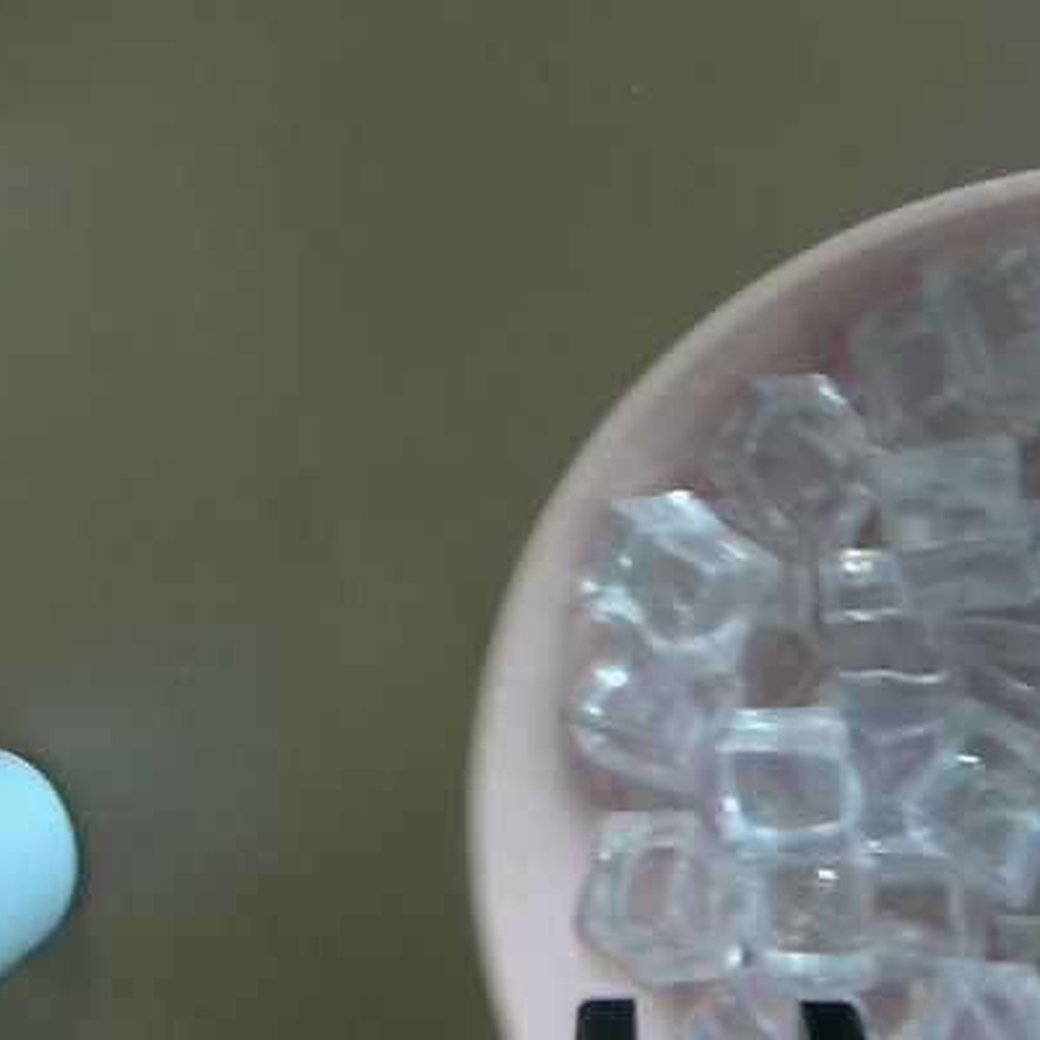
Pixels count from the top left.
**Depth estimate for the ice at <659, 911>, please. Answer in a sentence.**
The camera's distance to the ice at <659, 911> comes out to 21.4 cm.

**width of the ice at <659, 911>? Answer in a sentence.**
Side to side, the width of the ice at <659, 911> is about 2.9 cm.

